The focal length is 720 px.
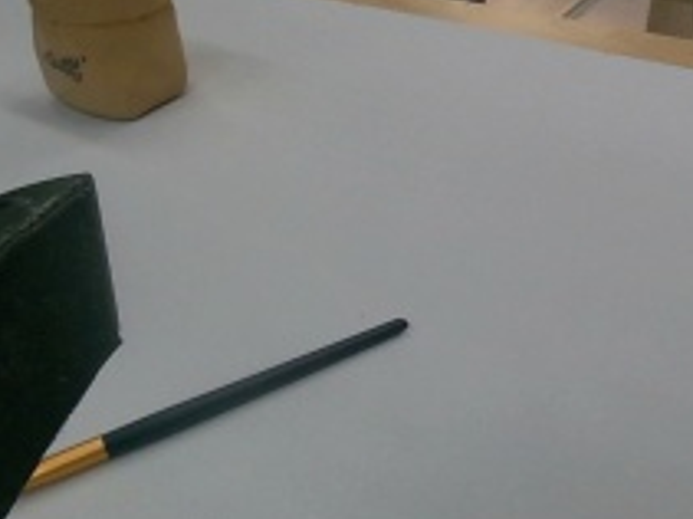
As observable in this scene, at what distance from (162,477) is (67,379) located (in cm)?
15.8

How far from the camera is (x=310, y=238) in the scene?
31.8cm

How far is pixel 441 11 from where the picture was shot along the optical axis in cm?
58.1

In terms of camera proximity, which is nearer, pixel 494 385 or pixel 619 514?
pixel 619 514

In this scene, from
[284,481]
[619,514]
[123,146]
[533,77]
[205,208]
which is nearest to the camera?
[619,514]

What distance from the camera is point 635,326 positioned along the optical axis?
0.255m

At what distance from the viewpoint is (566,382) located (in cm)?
23.9

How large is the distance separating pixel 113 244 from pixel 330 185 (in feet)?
0.332

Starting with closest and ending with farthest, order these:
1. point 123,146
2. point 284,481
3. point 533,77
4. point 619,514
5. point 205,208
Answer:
1. point 619,514
2. point 284,481
3. point 205,208
4. point 123,146
5. point 533,77

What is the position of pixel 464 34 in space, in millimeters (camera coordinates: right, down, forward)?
(84, -160, 493)

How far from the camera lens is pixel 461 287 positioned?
11.19 inches

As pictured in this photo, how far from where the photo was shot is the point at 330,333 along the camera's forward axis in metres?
0.271

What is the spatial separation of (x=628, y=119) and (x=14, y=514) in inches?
13.07

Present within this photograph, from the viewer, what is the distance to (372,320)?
0.274 meters

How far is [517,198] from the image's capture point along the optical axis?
328mm

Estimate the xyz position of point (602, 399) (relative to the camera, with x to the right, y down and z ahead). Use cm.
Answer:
(8.5, 4.6, 23.2)

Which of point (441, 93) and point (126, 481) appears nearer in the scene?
point (126, 481)

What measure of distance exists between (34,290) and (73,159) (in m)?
0.336

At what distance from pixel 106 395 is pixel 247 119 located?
201 millimetres

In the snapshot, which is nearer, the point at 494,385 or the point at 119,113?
the point at 494,385

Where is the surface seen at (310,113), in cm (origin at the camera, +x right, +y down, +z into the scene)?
(-2.0, -8.4, 41.2)

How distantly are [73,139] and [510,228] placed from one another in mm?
246

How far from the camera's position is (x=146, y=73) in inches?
16.06
